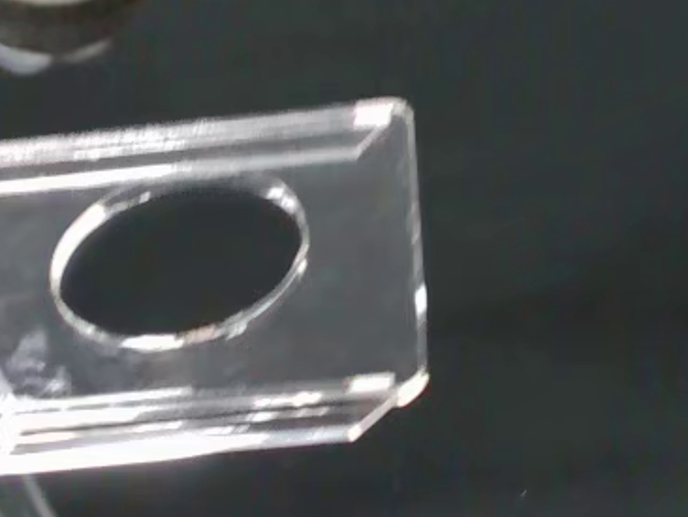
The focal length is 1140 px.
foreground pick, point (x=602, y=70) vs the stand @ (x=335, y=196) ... stand @ (x=335, y=196)
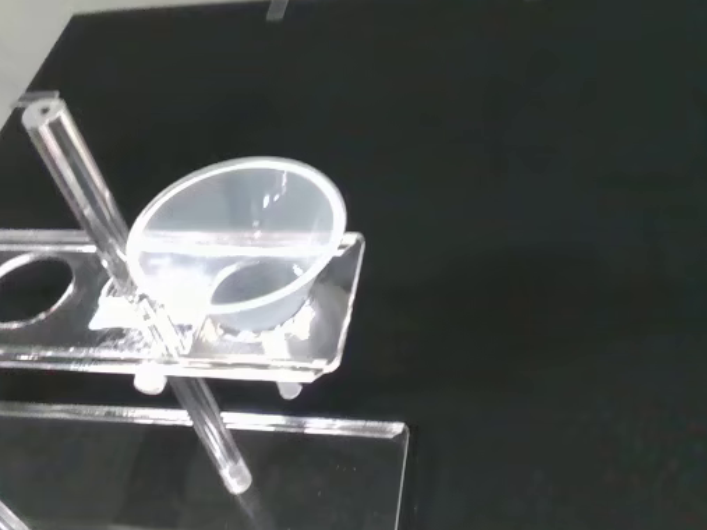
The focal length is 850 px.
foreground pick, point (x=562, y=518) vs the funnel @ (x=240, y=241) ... funnel @ (x=240, y=241)
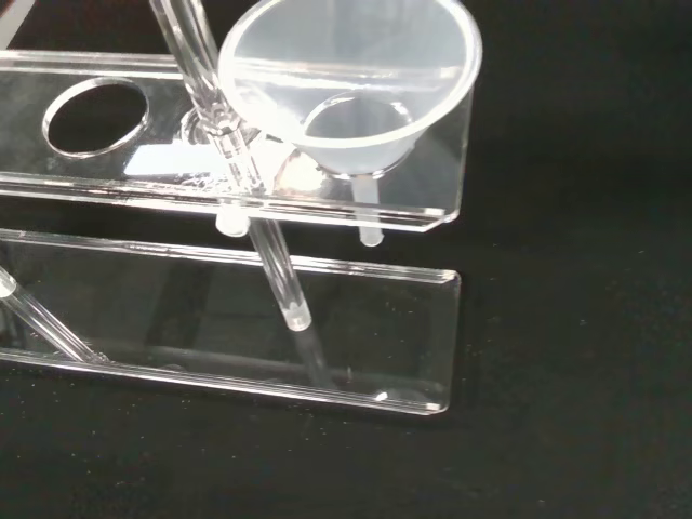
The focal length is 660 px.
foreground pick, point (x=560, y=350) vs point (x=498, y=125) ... point (x=560, y=350)
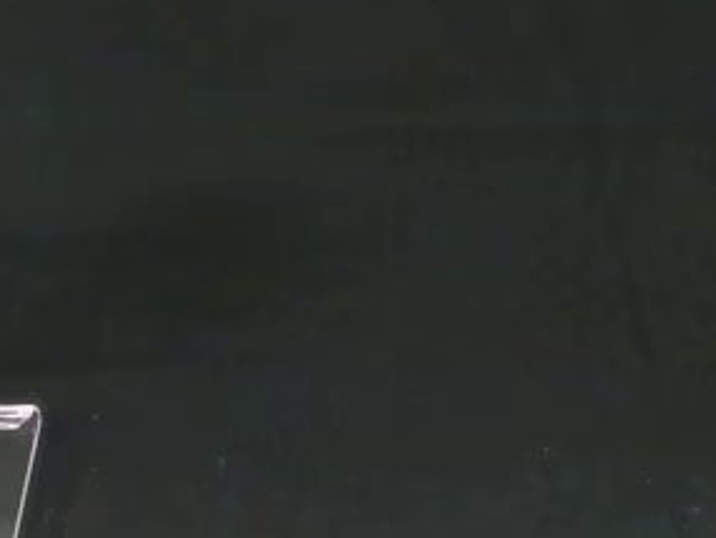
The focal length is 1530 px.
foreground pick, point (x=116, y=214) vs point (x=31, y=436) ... point (x=31, y=436)
